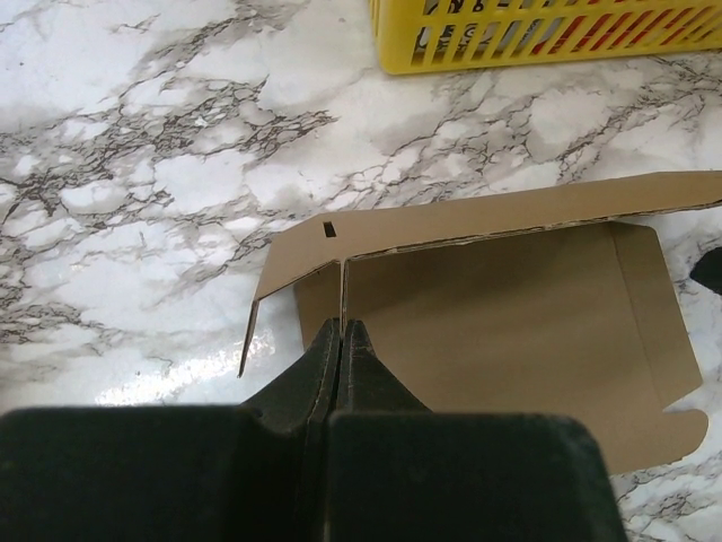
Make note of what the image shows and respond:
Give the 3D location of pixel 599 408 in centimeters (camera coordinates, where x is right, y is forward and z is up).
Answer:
(14.9, 27.8, -8.3)

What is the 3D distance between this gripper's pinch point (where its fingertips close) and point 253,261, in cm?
14.9

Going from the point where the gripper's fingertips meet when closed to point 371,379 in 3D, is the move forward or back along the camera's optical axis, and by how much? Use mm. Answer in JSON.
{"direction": "back", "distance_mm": 55}

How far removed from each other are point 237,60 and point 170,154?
0.083 m

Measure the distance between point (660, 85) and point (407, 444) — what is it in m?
0.416

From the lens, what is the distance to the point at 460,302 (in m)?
0.283

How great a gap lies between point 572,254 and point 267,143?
8.61 inches

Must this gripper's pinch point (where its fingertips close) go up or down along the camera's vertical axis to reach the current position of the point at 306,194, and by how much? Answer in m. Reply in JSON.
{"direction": "up", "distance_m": 0.073}

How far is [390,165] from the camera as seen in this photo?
30.4cm

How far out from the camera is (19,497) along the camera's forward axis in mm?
30

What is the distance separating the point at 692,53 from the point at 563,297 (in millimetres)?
240

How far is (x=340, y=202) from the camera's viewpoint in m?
0.295

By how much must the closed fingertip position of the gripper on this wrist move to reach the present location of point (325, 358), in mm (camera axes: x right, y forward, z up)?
(-3, -41, -1)

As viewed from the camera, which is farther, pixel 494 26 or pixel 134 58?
pixel 134 58

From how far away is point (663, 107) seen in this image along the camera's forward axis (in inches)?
13.24

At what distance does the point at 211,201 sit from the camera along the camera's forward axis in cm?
28.6

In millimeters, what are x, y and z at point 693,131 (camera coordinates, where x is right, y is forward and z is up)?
(252, 335, 111)

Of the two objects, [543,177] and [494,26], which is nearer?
[494,26]

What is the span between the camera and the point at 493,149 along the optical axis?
0.314 meters

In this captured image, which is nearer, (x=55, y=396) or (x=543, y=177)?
(x=55, y=396)

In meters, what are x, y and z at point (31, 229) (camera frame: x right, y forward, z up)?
(-0.207, 0.271, 0.029)

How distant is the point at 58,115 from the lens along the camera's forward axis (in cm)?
28.8

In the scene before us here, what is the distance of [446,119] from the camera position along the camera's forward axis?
31.5 centimetres

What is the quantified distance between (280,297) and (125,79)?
0.185 meters

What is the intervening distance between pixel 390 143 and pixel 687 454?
279 mm
